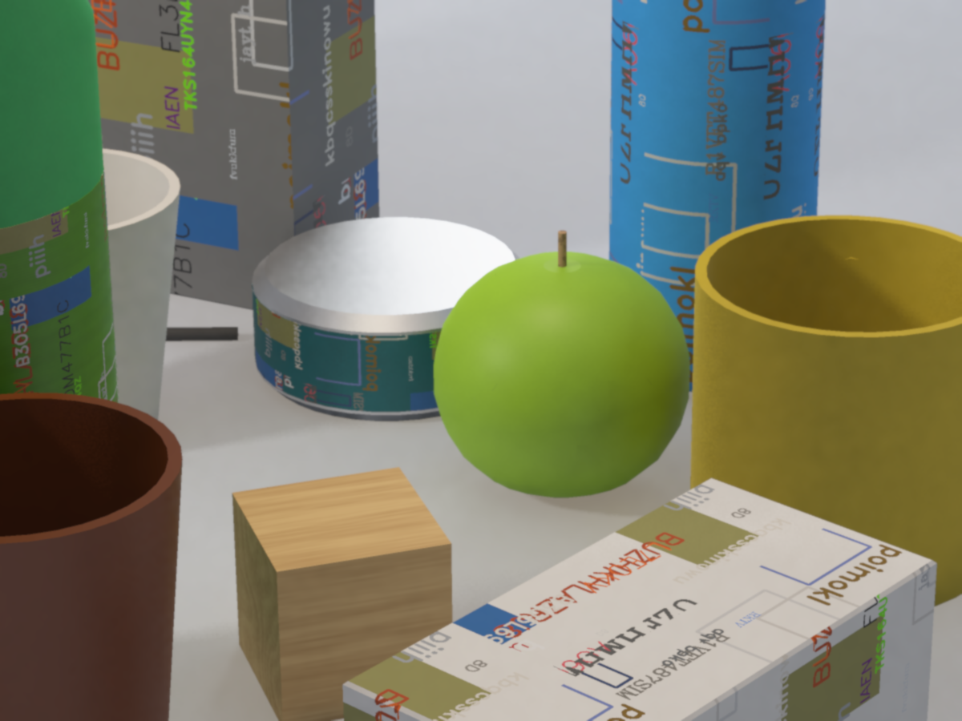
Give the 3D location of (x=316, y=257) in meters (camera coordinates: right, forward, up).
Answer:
(-0.051, 0.952, 0.032)

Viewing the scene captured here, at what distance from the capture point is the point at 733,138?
0.901 m

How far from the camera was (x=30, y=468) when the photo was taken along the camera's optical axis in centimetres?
68.5

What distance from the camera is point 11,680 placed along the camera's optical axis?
634mm

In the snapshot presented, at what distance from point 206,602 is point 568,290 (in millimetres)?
131

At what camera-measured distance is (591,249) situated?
1.047 m

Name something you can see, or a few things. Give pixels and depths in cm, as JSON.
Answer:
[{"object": "mug", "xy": [836, 392], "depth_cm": 78.8}]

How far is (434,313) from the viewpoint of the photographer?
913mm

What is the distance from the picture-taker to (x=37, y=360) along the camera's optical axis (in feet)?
2.254

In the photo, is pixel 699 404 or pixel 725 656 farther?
pixel 699 404

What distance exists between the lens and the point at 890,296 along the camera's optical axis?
0.859 metres

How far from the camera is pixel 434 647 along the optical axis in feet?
2.165

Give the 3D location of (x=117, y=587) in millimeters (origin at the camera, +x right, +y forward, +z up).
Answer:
(-75, 634, -47)

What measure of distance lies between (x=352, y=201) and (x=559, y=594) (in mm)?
355

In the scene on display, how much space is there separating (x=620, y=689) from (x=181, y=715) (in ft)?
0.548

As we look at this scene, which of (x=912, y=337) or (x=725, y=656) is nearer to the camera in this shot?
(x=725, y=656)

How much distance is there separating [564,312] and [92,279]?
18.5 centimetres

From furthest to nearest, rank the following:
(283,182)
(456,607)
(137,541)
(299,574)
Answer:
(283,182) → (456,607) → (299,574) → (137,541)
